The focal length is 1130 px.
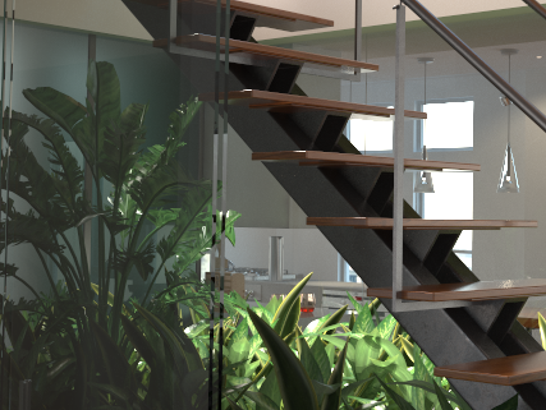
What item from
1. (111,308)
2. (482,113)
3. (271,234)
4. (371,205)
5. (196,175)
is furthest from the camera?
(271,234)

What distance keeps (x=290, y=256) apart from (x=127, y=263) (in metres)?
3.05

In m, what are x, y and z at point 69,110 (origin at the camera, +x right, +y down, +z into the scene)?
(-0.55, -0.26, 3.11)

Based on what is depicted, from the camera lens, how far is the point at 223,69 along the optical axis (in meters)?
2.74

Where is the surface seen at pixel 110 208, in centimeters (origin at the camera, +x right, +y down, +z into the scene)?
(-42, 1, 297)

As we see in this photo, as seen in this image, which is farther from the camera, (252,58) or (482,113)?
(482,113)

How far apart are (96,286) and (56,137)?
45 centimetres

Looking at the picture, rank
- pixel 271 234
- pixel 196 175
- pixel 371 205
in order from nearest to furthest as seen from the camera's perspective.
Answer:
1. pixel 196 175
2. pixel 371 205
3. pixel 271 234

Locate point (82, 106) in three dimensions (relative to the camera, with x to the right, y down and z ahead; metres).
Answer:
(-0.51, -0.27, 3.07)

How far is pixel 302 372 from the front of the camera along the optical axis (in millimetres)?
3221

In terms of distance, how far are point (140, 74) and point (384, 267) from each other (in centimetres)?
81

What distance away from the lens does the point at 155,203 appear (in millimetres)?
2846

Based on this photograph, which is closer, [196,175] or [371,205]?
[196,175]

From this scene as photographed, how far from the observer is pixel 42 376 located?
3166mm

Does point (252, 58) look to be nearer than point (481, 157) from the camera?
Yes

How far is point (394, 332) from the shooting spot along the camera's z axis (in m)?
4.94

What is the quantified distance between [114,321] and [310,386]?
2.02 ft

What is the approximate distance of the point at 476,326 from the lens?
9.33 feet

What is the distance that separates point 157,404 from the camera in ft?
9.26

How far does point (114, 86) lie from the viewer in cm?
298

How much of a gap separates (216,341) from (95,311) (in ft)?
1.42

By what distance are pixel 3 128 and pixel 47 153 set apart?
0.24 metres

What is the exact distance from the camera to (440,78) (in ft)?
17.3
